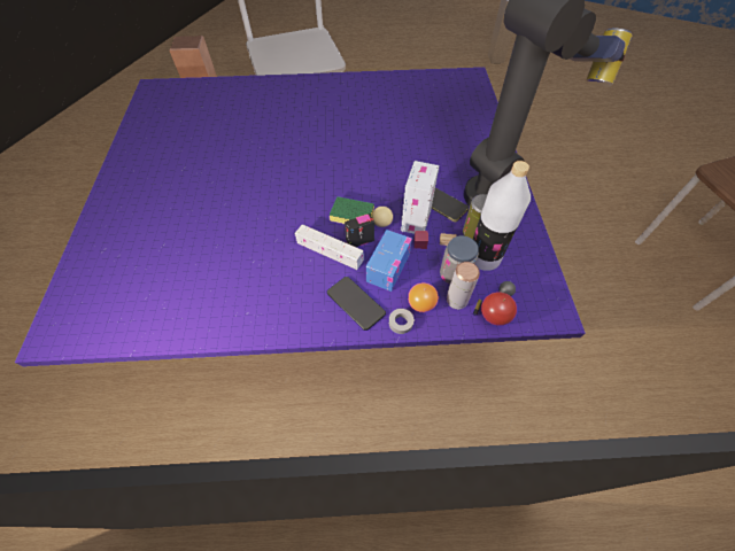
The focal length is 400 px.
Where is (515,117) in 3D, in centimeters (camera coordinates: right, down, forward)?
(33.4, -35.7, 90.9)

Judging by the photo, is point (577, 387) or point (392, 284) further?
point (577, 387)

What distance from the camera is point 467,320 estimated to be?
3.158 ft

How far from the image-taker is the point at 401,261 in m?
0.983

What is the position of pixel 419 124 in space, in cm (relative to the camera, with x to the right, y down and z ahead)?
(17.8, -51.3, 136.5)

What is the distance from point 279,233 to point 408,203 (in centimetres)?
36.5

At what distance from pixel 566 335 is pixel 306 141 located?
964 millimetres

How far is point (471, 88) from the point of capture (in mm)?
1474

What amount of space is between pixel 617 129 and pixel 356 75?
1781 millimetres

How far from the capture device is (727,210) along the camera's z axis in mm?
2056

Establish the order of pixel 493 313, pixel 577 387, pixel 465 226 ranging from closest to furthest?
pixel 493 313 → pixel 465 226 → pixel 577 387

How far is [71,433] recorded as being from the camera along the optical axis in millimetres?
1487

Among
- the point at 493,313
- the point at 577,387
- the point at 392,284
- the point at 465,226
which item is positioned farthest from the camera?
the point at 577,387

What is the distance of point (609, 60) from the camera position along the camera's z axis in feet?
3.143

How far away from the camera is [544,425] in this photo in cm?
149.1

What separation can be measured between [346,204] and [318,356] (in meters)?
0.750

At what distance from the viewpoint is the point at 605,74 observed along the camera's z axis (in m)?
1.019

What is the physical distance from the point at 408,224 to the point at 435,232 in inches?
3.38

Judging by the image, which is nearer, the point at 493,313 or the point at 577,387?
the point at 493,313

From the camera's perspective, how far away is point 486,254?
0.986 meters

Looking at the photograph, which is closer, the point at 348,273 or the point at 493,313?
the point at 493,313

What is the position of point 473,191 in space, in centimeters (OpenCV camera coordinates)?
(30.3, -24.1, 114.6)

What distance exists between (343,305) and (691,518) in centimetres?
139.0
